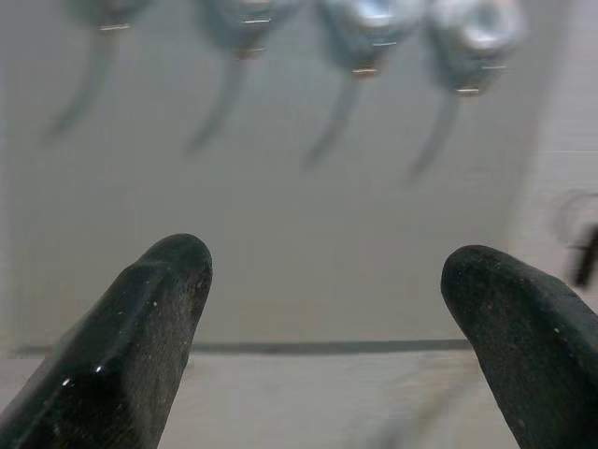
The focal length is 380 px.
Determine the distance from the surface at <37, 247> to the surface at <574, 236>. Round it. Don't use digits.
thirty-five centimetres
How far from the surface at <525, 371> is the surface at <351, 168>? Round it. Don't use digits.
seventeen centimetres
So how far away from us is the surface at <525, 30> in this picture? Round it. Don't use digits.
twenty-three centimetres
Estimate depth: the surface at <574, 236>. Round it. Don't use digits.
twenty-eight centimetres
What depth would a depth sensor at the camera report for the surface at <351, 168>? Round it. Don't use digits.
twenty-two centimetres
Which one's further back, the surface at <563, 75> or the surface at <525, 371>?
the surface at <563, 75>
